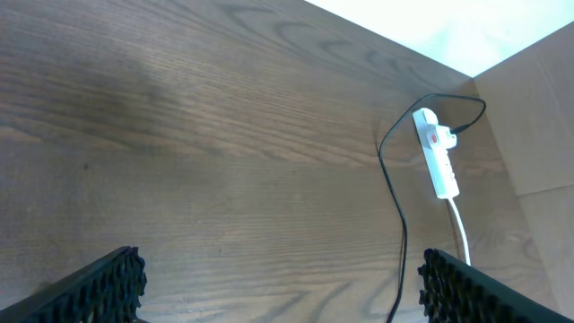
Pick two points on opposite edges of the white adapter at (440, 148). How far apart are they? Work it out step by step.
Real size ~ 20.1 cm
Edge pixels: (429, 109), (455, 196)
Size in the image = sqrt((455 - 429)**2 + (196 - 109)**2) = 91 px
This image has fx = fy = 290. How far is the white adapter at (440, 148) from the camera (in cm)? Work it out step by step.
Distance = focal length * real size / size in the image = 290 * 20.1 / 91 = 64.1 cm
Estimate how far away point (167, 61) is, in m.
0.373
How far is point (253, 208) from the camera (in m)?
0.376
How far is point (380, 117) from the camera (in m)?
0.605
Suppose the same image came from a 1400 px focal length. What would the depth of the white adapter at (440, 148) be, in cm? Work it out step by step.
Distance = focal length * real size / size in the image = 1400 * 20.1 / 91 = 309.2 cm
